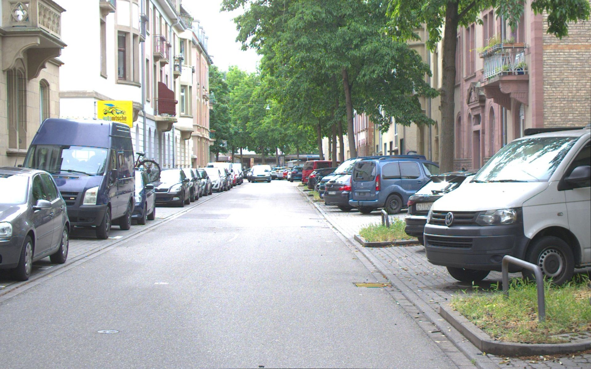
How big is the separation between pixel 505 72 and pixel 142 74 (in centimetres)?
1743

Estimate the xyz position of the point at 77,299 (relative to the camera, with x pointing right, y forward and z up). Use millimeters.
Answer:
(-2479, 12083, -1350)

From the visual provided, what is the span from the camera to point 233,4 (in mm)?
48550

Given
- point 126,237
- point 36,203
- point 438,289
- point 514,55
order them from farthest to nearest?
point 514,55, point 126,237, point 36,203, point 438,289

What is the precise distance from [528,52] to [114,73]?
16276 millimetres

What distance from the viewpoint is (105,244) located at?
20.5 metres

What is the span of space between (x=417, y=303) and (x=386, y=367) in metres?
4.09

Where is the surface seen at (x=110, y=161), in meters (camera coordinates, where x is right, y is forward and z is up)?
(-4.05, 23.38, 0.43)

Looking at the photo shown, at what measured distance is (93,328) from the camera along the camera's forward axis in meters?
9.99

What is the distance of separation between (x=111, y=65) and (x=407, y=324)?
110 ft

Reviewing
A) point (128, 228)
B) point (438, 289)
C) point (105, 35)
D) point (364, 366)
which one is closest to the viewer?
point (364, 366)

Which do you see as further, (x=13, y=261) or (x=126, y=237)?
(x=126, y=237)

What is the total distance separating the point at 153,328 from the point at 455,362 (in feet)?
10.2

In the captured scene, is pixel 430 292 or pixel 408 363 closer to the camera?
pixel 408 363

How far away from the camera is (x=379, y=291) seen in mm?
13273

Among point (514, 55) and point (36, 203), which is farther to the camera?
point (514, 55)

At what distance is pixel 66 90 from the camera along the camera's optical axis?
3242cm

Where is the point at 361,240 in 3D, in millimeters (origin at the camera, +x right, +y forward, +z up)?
(1443, 22404, -1255)

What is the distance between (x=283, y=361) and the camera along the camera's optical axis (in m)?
8.34

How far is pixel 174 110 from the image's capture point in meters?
60.9

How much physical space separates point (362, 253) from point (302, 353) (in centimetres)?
1052

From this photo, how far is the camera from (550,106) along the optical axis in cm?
3355

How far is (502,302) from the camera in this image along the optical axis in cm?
1073
